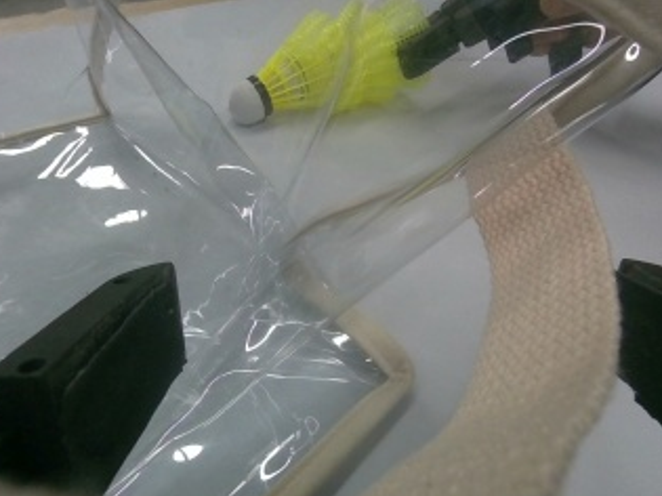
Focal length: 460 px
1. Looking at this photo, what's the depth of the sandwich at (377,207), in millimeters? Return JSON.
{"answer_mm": null}
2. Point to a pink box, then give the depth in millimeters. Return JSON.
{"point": null, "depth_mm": null}
